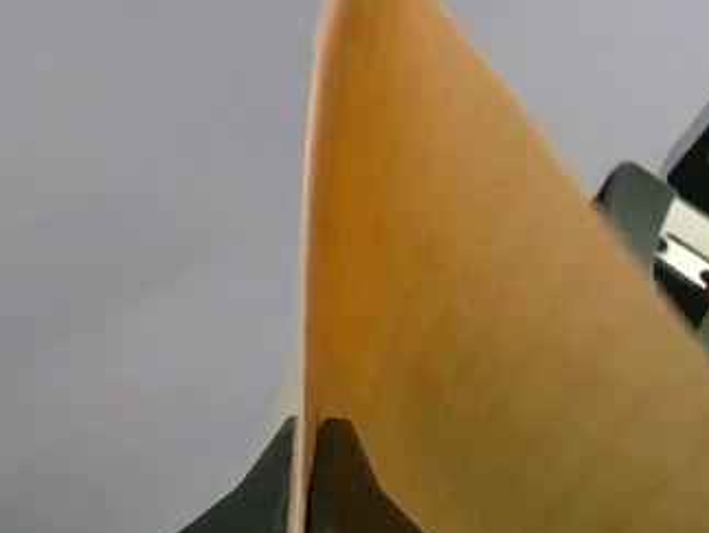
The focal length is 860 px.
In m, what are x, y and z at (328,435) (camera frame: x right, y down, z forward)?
(-0.004, 0.026, 0.130)

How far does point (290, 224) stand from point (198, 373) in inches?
5.51

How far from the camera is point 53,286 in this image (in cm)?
62.5

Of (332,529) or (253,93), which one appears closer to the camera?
(332,529)

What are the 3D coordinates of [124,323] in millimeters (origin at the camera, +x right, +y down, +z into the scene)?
(-171, 43, 640)

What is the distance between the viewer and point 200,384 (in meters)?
0.66

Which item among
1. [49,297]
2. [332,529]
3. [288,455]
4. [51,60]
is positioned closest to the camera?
[332,529]

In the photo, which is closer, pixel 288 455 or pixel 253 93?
pixel 288 455

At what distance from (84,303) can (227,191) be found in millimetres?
137

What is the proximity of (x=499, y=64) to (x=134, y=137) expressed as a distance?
0.824ft

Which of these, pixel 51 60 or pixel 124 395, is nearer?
pixel 51 60

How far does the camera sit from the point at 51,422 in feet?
2.19

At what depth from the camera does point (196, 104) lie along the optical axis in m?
0.59

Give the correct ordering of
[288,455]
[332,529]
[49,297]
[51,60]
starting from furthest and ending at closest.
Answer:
[49,297] → [51,60] → [288,455] → [332,529]

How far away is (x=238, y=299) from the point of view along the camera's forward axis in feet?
2.10

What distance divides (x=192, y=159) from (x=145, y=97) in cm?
5.0

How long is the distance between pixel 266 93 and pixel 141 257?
0.15 meters

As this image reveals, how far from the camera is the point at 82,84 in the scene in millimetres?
577

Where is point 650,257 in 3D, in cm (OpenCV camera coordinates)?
(9.1, -0.3, 26.4)

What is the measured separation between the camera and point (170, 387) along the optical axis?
662 mm

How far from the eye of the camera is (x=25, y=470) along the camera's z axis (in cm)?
68.1

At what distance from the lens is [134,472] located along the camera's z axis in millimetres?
690

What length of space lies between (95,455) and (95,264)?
0.17 metres
